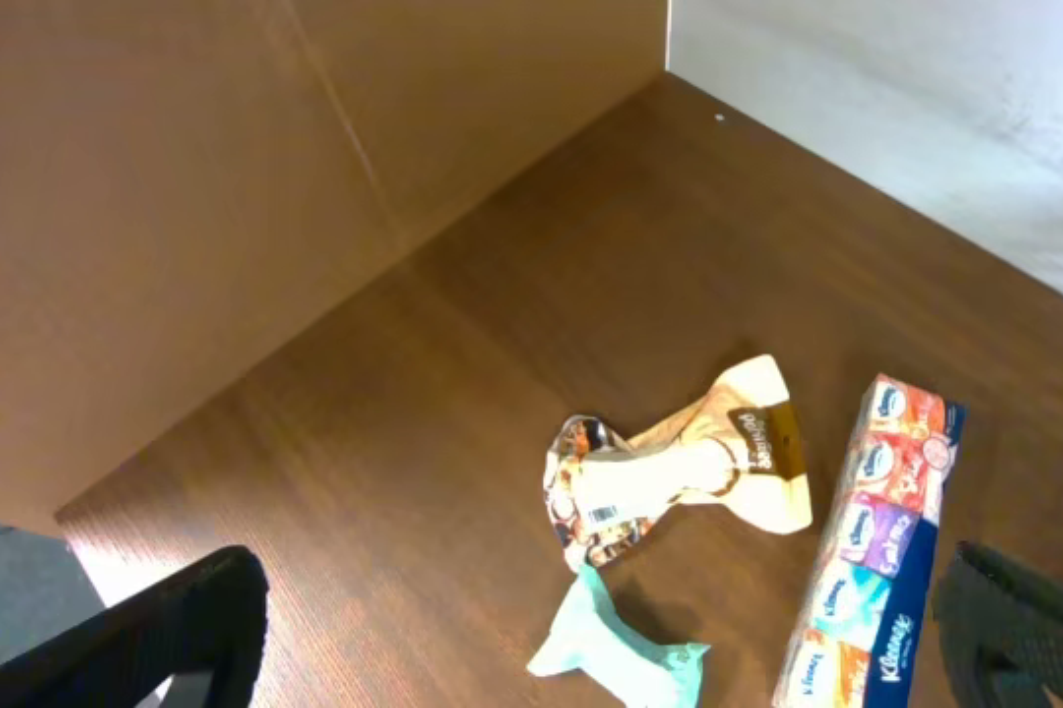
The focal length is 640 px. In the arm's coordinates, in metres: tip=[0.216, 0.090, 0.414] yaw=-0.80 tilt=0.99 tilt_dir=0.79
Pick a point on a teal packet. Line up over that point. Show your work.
Teal packet: at (648, 671)
Going straight down, the gripper lands at: (633, 702)
Error right in the picture ≈ 0.010 m
Error up in the picture ≈ 0.017 m
Picture right, in the arm's axes = (cos(yaw), sin(yaw)) = (cos(-0.80), sin(-0.80)) = (0.697, -0.717)
Picture up, in the arm's axes = (-sin(yaw), cos(yaw)) = (0.717, 0.697)
Move = error right × picture right + error up × picture up = 0.010 × (0.697, -0.717) + 0.017 × (0.717, 0.697) = (0.019, 0.005) m
Goal = tip + move = (0.216, 0.090) + (0.019, 0.005) = (0.235, 0.095) m
Distance to move = √(0.019² + 0.005²) = 0.01965 m
Lined up to begin with (within 0.02 m)? 0.01965 < 0.02, so yes
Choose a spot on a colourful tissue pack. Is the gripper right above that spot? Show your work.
Colourful tissue pack: at (857, 630)
Going straight down, the gripper lands at: (633, 702)
Error right in the picture ≈ 0.151 m
Error up in the picture ≈ 0.043 m
Picture right, in the arm's axes = (cos(yaw), sin(yaw)) = (cos(-0.80), sin(-0.80)) = (0.697, -0.717)
Picture up, in the arm's axes = (-sin(yaw), cos(yaw)) = (0.717, 0.697)
Move = error right × picture right + error up × picture up = 0.151 × (0.697, -0.717) + 0.043 × (0.717, 0.697) = (0.136, -0.078) m
Goal = tip + move = (0.216, 0.090) + (0.136, -0.078) = (0.352, 0.012) m
Distance to move = √(0.136² + (-0.078)²) = 0.157 m
Lined up (within 0.02 m)? 0.157 ≥ 0.02, so no
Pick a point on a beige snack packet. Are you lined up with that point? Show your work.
Beige snack packet: at (717, 455)
Going straight down, the gripper lands at: (633, 702)
Error right in the picture ≈ 0.067 m
Error up in the picture ≈ 0.176 m
Picture right, in the arm's axes = (cos(yaw), sin(yaw)) = (cos(-0.80), sin(-0.80)) = (0.697, -0.717)
Picture up, in the arm's axes = (-sin(yaw), cos(yaw)) = (0.717, 0.697)
Move = error right × picture right + error up × picture up = 0.067 × (0.697, -0.717) + 0.176 × (0.717, 0.697) = (0.173, 0.075) m
Goal = tip + move = (0.216, 0.090) + (0.173, 0.075) = (0.389, 0.165) m
Distance to move = √(0.173² + 0.075²) = 0.189 m
Lined up (within 0.02 m)? 0.189 ≥ 0.02, so no
